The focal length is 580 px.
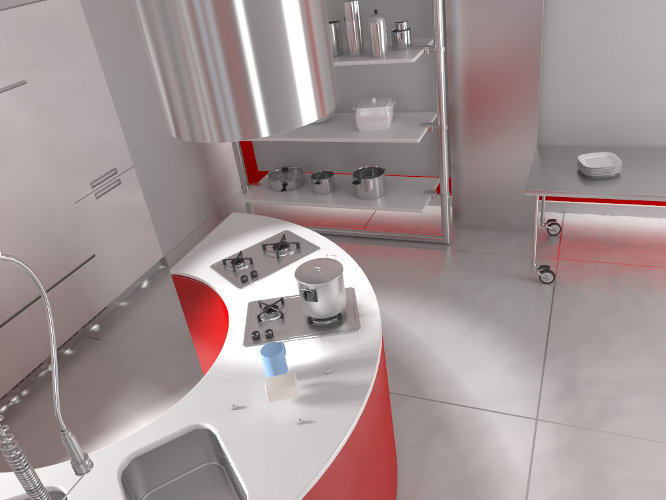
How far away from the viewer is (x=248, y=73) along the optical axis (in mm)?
1808

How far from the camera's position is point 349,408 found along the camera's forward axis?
6.15 ft

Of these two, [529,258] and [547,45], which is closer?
[547,45]

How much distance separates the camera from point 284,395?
1.88m

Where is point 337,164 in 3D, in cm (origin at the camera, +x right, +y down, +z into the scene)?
(3, -70, 475)

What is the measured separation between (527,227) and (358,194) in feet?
4.21

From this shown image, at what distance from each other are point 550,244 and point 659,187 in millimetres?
994

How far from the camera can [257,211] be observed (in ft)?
17.4

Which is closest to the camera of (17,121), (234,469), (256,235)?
(234,469)

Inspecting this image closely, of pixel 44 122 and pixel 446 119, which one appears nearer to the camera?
pixel 44 122

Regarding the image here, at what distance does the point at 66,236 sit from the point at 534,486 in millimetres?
3043

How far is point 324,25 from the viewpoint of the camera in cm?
195

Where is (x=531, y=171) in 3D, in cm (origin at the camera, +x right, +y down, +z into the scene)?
(125, -50, 368)

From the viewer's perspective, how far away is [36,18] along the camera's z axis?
3383 millimetres

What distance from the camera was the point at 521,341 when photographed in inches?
131

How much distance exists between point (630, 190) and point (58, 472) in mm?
3103

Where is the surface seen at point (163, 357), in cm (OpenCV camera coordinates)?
(-106, 67, 365)

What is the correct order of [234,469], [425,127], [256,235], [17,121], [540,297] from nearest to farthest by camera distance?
[234,469] → [256,235] → [17,121] → [540,297] → [425,127]

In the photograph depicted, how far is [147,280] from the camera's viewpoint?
4.50 meters

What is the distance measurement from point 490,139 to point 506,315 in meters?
1.30

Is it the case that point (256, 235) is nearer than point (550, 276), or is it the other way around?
point (256, 235)

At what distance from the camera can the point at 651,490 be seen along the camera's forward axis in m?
2.44

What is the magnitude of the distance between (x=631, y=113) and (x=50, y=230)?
374cm
